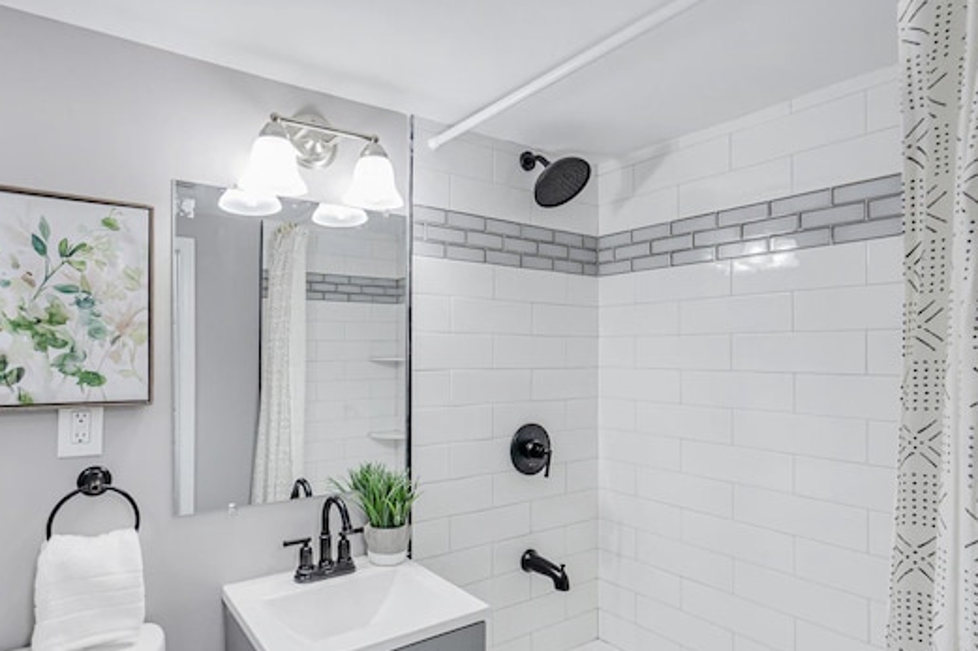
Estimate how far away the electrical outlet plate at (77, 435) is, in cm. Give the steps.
Edge pixels: (80, 407), (80, 457)
Physical size ≈ 11.9 cm
Apparent size = 457 - 407 = 50 px
Focal length ≈ 560 px
Distance from the camera = focal length · physical size / apparent size = 560 · 11.9 / 50 = 133.3 cm
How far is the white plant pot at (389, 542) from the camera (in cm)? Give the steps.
Edge pixels: (363, 536), (409, 536)
Physical size ≈ 13.8 cm
Apparent size = 409 - 363 = 46 px
Distance from the camera = focal length · physical size / apparent size = 560 · 13.8 / 46 = 168.0 cm
